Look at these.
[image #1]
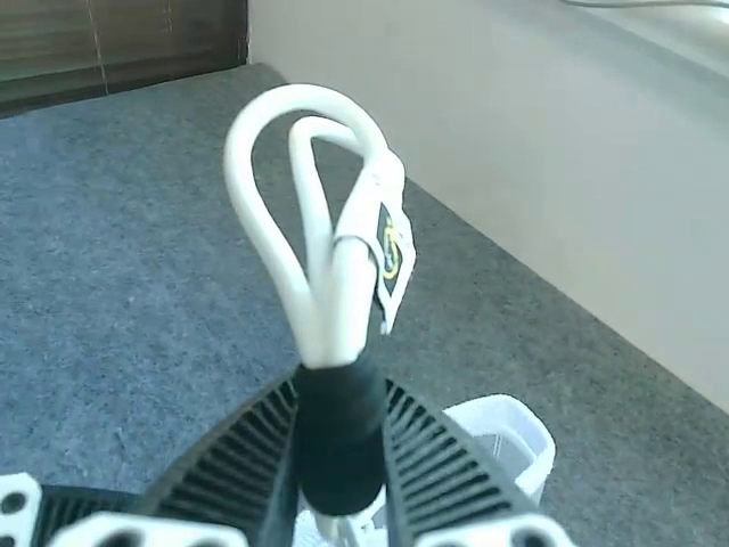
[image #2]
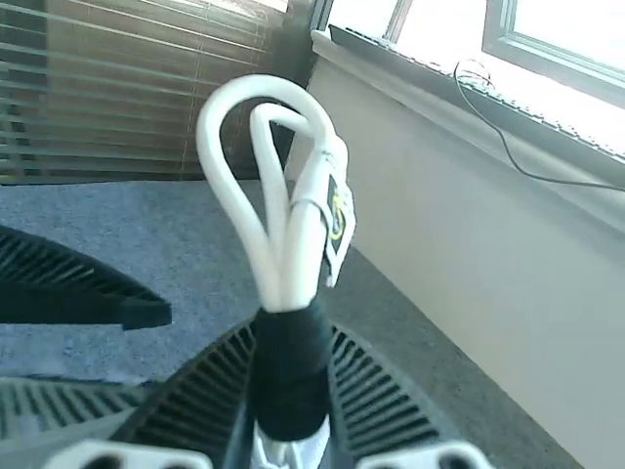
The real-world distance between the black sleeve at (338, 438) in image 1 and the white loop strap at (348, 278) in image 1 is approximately 32mm.
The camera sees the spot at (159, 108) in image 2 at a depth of 706mm.
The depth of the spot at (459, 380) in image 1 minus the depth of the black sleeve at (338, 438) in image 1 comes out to 321mm.
